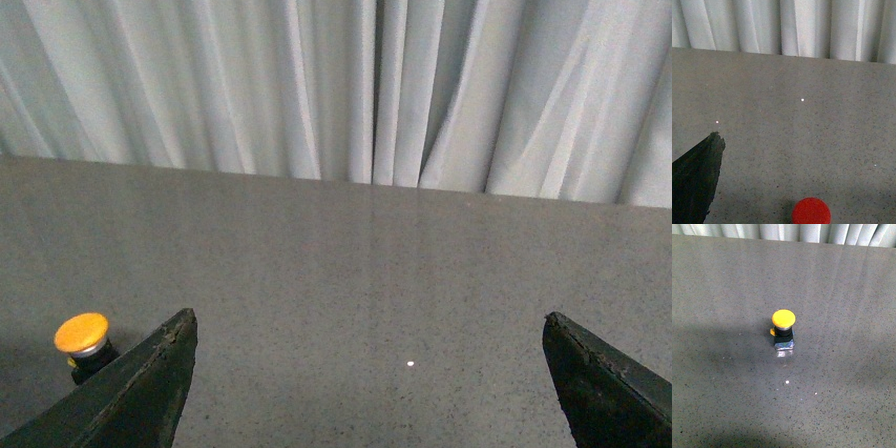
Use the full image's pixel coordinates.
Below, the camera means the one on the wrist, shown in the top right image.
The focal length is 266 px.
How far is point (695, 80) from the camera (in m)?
0.623
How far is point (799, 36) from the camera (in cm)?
66.9
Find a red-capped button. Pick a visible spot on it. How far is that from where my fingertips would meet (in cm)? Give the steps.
Where the fingertips would meet: at (826, 143), depth ≈ 10.2 cm
Red-capped button: at (811, 216), depth ≈ 25.5 cm
Ahead = object depth − fingertip depth = 25.5 − 10.2 = 15.3 cm
Right of the fingertips ≈ -0.1 cm
Down from the fingertips ≈ 10.3 cm
Total distance = √(ahead² + right² + down²) = √(15.3² + (-0.1)² + 10.3²) = 18.4 cm
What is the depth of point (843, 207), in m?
0.342
